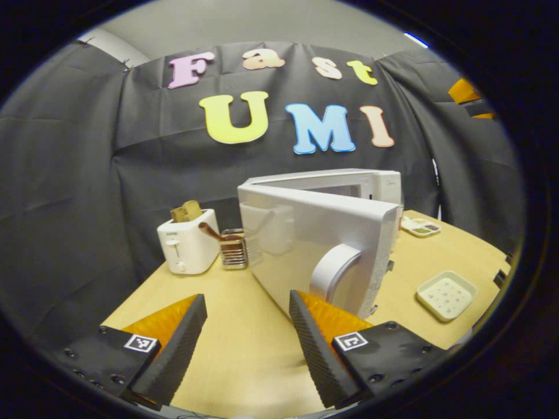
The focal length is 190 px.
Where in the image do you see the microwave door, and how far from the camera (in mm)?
(321, 244), 184 mm

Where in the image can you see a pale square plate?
(446, 295)

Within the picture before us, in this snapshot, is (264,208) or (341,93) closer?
(264,208)

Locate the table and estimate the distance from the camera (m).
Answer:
[234,343], 0.238 m

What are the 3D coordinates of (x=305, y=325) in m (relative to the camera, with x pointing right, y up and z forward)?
(0.021, -0.082, 0.097)

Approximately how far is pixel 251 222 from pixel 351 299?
0.855ft

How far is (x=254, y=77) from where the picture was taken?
801 mm

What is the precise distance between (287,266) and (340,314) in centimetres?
15.9

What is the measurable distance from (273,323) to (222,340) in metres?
0.10

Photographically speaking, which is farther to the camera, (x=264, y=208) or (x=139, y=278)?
(x=139, y=278)

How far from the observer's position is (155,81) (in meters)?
0.67

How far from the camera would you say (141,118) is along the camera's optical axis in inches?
26.13

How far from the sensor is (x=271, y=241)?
29.9cm

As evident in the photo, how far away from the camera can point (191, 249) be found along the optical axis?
18.15 inches

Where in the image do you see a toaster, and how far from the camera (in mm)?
[187,247], 455 mm

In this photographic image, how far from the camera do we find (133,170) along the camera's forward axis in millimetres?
673

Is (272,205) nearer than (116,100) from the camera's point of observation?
Yes

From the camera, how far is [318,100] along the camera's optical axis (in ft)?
2.91

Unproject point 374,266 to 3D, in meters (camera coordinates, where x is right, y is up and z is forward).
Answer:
(0.079, -0.051, 0.131)

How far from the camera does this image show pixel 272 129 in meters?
0.86

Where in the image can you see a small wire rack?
(234, 249)

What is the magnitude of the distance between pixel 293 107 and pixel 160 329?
1074 mm
